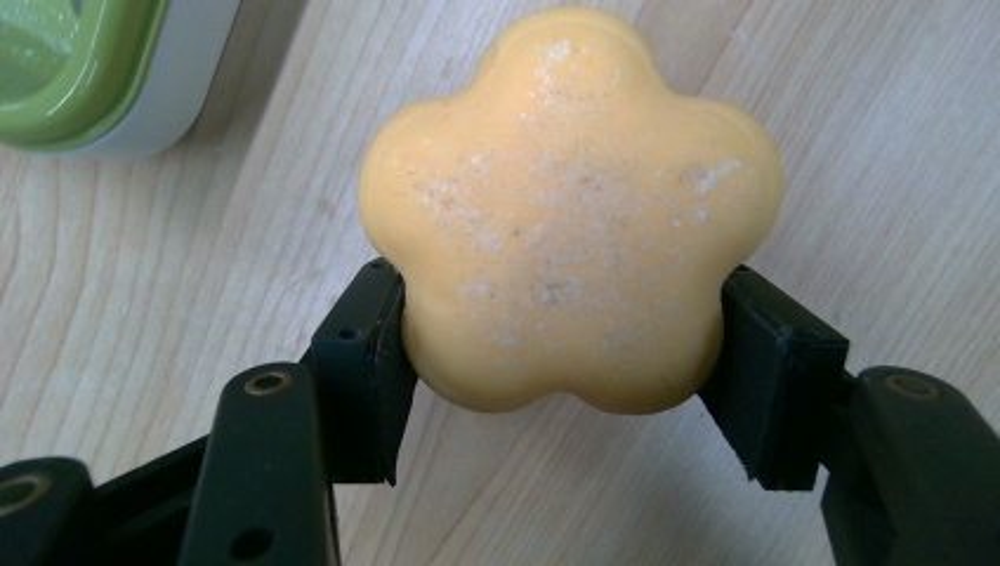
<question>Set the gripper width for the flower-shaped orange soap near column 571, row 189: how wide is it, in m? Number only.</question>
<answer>0.052</answer>
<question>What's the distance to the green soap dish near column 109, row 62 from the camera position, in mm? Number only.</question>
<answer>90</answer>
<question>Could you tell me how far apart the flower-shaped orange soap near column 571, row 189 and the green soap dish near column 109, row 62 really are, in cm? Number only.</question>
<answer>8.8</answer>
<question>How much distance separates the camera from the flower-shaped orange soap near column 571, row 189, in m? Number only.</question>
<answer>0.061</answer>
